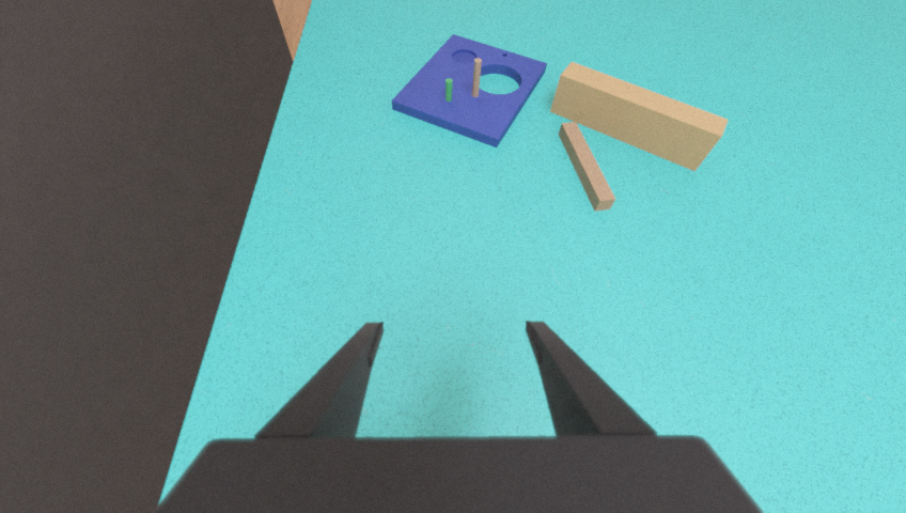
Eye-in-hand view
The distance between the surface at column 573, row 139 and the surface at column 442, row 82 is 6.1 inches.
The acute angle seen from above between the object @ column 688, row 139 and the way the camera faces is 60°.
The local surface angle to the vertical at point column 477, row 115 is 90°.
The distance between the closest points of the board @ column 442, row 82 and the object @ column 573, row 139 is 1.9 inches.
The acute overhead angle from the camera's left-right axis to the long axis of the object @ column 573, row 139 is 79°.
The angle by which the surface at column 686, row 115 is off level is 1°.
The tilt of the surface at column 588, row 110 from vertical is 0°.
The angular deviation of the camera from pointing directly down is 32°.
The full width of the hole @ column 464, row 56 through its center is 1.1 inches.
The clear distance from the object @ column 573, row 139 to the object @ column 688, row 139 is 0.7 inches.
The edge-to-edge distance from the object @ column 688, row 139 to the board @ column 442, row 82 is 1.1 inches.
